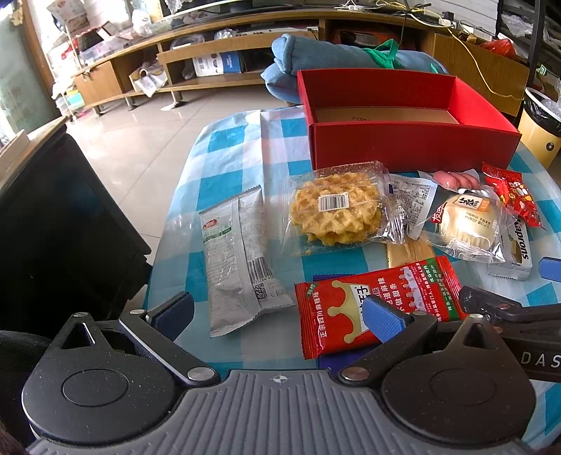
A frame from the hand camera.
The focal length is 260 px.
Operator: For my lab report, what is the width of the waffle? Reply in plain English.
Robot: Just about 78 millimeters.
Operator: How far does the camera sit from the red box? Reply in plain English.
Robot: Looks like 223 millimeters.
